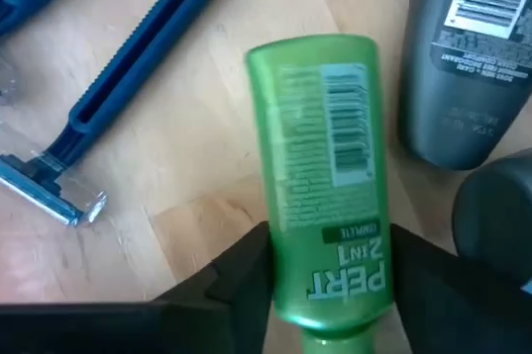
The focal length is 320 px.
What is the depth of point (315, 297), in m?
0.083
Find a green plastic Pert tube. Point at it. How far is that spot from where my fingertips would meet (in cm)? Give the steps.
Where the fingertips would meet: pixel (330, 237), depth: about 11.0 cm
Green plastic Pert tube: pixel (323, 168), depth: about 8.1 cm
Ahead = object depth - fingertip depth = 8.1 - 11.0 = -2.9 cm
Right of the fingertips: about -0.4 cm
Down from the fingertips: about -2.2 cm
Total distance = sqrt(ahead^2 + right^2 + down^2) = sqrt((-2.9)^2 + (-0.4)^2 + (-2.2)^2) = 3.7 cm
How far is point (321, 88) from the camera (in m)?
0.079
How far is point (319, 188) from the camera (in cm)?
8.1
